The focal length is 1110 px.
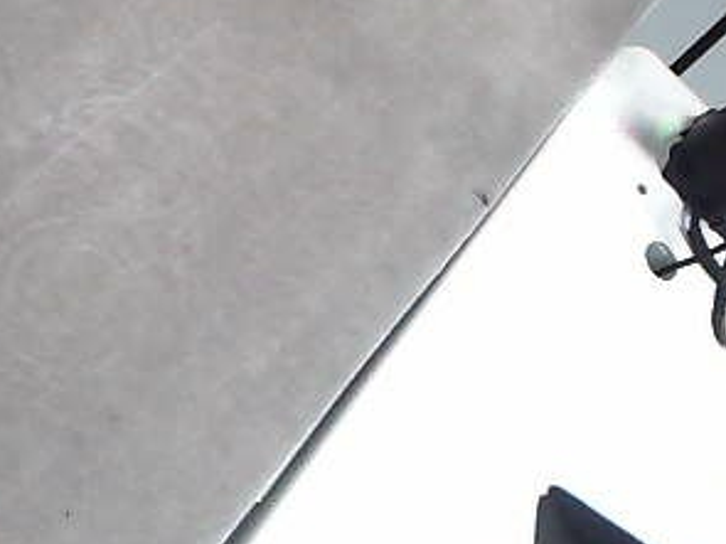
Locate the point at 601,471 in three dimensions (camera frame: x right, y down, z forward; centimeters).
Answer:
(10.5, 8.8, 50.9)

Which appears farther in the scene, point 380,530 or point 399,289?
point 399,289

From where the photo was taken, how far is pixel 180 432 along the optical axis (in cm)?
41.1

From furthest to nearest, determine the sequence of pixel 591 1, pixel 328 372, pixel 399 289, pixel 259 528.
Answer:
pixel 591 1 → pixel 399 289 → pixel 328 372 → pixel 259 528

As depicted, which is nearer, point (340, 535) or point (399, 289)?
point (340, 535)

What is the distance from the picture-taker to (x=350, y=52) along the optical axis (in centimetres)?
51.2

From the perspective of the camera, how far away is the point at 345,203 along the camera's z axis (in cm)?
48.4

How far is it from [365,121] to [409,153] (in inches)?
1.01

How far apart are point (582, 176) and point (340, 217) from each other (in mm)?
144

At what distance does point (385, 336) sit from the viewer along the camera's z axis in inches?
18.62

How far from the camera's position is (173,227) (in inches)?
17.15

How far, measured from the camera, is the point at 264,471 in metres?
0.424

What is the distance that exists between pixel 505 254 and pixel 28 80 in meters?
0.228

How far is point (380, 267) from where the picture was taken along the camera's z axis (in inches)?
18.98

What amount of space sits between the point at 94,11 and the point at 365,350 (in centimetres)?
17.9

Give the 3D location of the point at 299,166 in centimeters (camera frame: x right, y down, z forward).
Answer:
(-2.7, -4.5, 47.7)

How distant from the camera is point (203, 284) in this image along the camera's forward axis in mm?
435

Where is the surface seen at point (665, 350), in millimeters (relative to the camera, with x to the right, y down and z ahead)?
(143, 37, 552)

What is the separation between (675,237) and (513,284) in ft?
0.362

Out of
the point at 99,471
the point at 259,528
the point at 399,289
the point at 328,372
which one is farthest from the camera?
the point at 399,289

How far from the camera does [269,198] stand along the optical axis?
46.4 centimetres

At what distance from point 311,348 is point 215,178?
0.262ft

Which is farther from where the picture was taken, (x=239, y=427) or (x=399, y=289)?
(x=399, y=289)
